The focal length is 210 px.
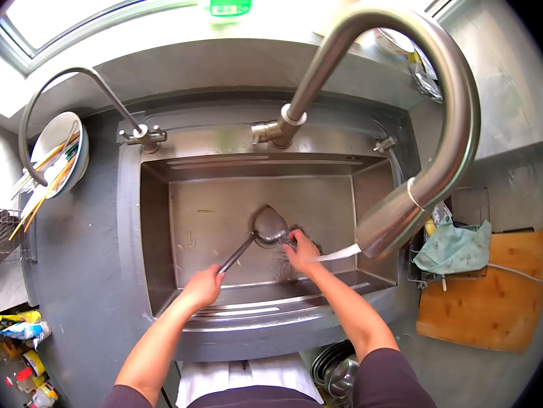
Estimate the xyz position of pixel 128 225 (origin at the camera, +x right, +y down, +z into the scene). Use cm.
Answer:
(-30.3, 4.3, 36.7)

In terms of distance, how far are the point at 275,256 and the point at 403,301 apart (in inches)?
16.89

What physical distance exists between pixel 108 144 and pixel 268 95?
1.306 feet

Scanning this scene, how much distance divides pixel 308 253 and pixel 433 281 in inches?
15.82

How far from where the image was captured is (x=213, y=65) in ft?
1.078

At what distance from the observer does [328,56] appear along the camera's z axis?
181 mm

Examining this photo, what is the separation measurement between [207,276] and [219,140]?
11.86 inches

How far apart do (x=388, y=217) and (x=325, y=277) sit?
12.99 inches

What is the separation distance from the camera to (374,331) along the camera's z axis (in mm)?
283

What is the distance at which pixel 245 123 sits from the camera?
0.447 meters

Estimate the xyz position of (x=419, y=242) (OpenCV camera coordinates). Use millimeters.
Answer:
(377, 93, 429)

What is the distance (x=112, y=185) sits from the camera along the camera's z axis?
36.6 cm

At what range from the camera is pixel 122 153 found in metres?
0.376

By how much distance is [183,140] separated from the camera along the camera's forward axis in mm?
447

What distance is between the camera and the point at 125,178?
37.3cm

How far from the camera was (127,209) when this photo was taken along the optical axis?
368 millimetres

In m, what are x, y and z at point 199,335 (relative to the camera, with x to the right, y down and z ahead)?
(-0.158, 0.295, 0.384)
